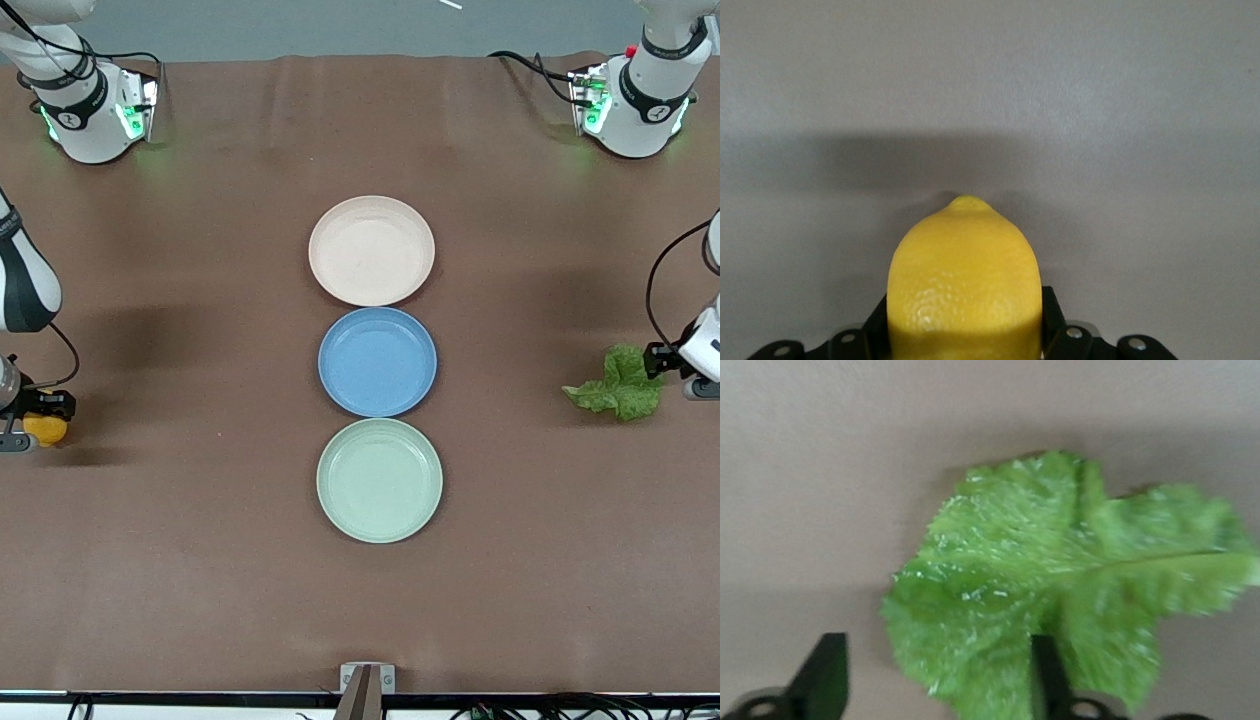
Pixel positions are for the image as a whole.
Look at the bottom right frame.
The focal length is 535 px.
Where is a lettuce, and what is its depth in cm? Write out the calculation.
Pixel: (1076, 583)
Edge pixels: (930, 696), (1174, 484)
Span in pixels = √((1174 - 930)² + (696 - 484)²) = 323 px
Actual span ≈ 12.2 cm
Depth = focal length · actual span / span in pixels = 535 · 12.2 / 323 = 20.2 cm
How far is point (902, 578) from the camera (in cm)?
20.3
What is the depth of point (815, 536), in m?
0.226
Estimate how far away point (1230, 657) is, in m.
0.240
